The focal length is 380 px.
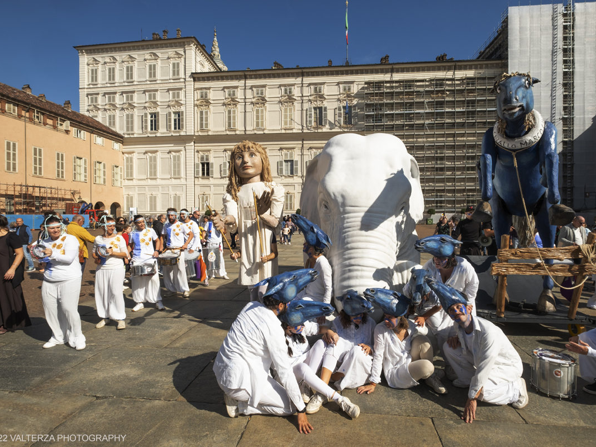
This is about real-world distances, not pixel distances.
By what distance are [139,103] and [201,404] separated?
4021 centimetres

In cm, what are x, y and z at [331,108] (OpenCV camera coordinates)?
(328, -1116, 3671)

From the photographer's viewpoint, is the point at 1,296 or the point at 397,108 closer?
the point at 1,296

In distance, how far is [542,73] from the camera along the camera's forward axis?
31708 mm

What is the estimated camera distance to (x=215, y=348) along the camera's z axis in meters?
4.31

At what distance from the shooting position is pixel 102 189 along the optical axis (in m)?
34.8

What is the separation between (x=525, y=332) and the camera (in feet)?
15.1

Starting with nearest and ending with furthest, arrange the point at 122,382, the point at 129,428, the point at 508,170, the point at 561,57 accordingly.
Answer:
the point at 129,428 → the point at 122,382 → the point at 508,170 → the point at 561,57

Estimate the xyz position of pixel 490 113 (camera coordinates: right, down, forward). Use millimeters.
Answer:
(18001, -10327, 34966)

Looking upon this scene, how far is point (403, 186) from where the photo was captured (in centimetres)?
426

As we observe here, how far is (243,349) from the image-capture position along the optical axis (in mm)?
2890

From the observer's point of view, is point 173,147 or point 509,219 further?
point 173,147

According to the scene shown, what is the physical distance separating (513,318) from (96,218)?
29.0 metres

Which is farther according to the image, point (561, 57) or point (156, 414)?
point (561, 57)

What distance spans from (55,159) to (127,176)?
8.37 m

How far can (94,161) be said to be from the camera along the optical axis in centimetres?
3368

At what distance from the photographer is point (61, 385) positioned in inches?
135

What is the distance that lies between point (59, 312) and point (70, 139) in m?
31.8

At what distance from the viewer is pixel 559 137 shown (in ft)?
103

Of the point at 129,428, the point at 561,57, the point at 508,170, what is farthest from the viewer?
the point at 561,57

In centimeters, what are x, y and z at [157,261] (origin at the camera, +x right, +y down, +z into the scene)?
(-245, 66, 670)

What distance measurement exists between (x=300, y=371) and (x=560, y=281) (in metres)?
6.36

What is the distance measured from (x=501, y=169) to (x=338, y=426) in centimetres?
385
